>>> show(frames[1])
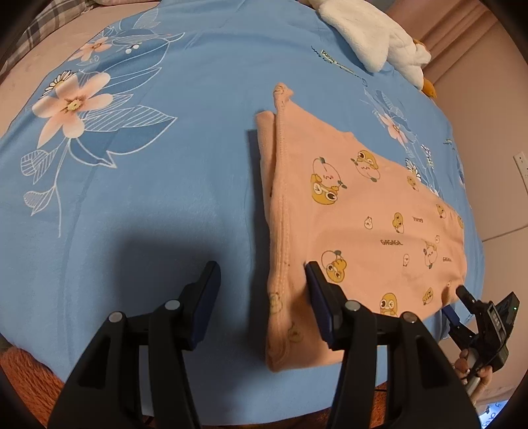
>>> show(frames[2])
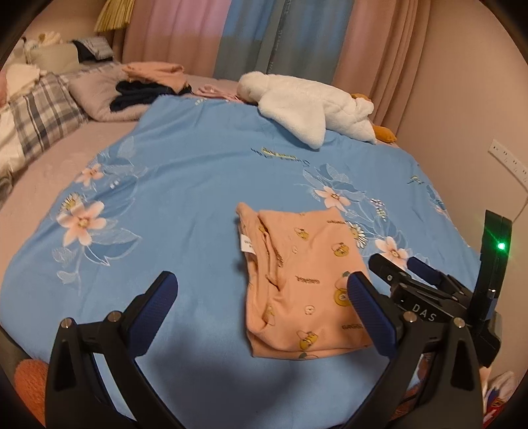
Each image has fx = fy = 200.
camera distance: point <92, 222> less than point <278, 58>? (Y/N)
Y
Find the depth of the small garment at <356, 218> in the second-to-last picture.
16.3 cm
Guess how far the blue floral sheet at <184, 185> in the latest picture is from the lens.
37.7 cm
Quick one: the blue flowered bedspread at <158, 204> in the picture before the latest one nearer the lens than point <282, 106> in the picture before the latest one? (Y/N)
Y
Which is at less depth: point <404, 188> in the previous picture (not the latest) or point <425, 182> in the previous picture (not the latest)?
point <404, 188> in the previous picture (not the latest)
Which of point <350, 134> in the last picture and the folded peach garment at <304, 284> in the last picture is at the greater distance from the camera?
point <350, 134> in the last picture
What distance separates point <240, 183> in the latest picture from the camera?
42.5 cm
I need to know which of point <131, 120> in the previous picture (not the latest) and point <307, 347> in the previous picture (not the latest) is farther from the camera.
point <131, 120> in the previous picture (not the latest)
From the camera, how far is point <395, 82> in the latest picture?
107.3 cm
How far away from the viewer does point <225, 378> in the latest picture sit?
15.6 cm
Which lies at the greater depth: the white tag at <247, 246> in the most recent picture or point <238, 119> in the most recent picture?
point <238, 119> in the most recent picture
